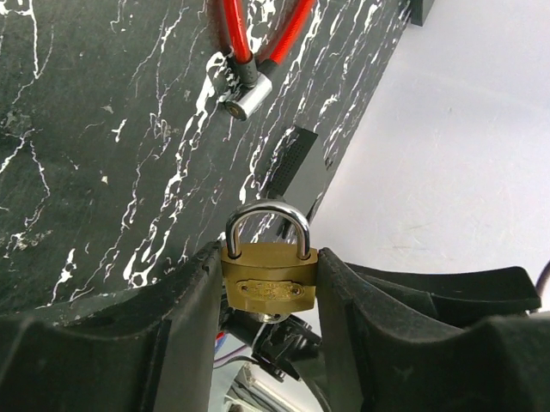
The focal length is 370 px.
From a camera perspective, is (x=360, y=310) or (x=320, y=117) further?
(x=320, y=117)

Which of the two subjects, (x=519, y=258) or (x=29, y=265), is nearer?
(x=29, y=265)

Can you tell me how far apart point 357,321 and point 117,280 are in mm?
271

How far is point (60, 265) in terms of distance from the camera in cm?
24.7

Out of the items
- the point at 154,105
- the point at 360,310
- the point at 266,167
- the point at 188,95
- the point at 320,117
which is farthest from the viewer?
the point at 320,117

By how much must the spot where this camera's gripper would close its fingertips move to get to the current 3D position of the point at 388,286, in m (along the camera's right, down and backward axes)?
(0.062, 0.023, -0.046)

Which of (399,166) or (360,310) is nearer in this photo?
(360,310)

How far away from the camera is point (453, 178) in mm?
746

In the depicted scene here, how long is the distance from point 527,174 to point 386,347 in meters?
0.795

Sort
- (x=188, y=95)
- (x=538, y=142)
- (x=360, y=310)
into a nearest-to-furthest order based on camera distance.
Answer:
(x=360, y=310), (x=188, y=95), (x=538, y=142)

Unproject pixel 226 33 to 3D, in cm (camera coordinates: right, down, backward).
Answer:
(-3.8, -13.4, -28.8)

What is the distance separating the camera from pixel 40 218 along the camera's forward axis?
21.7 cm

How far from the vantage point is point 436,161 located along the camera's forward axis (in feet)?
2.489

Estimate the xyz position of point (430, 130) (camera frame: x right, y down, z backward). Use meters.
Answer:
(0.320, -0.155, -0.766)

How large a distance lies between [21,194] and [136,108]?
86 millimetres

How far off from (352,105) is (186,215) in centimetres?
43.8

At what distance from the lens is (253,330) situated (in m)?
0.549

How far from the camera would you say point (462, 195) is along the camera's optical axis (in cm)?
73.9

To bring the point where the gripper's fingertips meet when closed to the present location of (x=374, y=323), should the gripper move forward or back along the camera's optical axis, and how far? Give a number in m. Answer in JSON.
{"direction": "back", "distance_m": 0.076}

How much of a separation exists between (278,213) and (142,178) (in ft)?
0.598

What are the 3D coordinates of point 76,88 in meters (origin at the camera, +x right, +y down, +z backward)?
(-0.108, -0.064, -0.201)

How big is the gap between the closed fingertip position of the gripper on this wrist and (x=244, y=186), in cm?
29.3

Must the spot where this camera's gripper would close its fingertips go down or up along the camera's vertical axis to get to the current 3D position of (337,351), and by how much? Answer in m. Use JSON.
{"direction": "down", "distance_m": 0.024}

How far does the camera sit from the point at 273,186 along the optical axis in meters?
0.503

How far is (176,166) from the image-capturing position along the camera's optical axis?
30.9 cm

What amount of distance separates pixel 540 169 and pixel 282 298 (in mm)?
750

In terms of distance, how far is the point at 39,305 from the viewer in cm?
24.6
